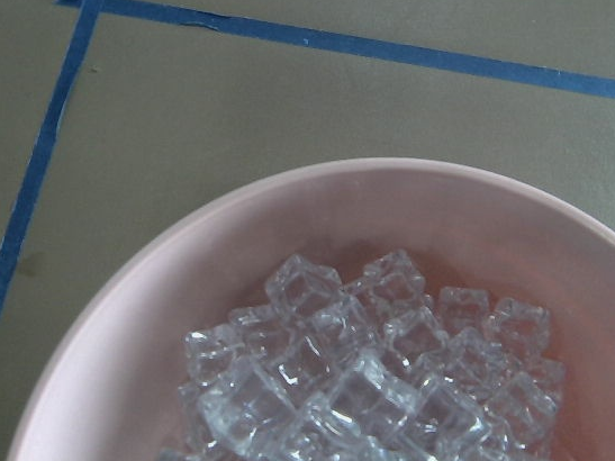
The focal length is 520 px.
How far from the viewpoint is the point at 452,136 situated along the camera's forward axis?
0.253 m

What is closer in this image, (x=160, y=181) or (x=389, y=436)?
(x=389, y=436)

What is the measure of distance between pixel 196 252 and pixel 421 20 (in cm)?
18.1

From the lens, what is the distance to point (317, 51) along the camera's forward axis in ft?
0.864

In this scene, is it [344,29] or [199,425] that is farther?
[344,29]

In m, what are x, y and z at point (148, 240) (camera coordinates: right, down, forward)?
(-0.075, 0.004, 0.248)

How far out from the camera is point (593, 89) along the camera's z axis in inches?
10.05

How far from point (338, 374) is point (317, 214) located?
0.194 ft

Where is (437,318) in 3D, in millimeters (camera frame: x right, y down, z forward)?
(49, 33, 196)

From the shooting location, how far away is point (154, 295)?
16.1 centimetres

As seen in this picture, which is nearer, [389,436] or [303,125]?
[389,436]

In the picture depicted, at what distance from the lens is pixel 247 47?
0.869ft

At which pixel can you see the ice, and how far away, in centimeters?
[356, 386], 18.3 centimeters

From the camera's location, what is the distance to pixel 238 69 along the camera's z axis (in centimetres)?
26.3

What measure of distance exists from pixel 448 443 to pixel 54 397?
125 millimetres

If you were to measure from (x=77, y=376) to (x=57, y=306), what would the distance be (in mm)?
106

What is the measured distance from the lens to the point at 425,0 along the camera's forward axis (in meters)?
0.267

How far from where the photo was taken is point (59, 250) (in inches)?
9.80
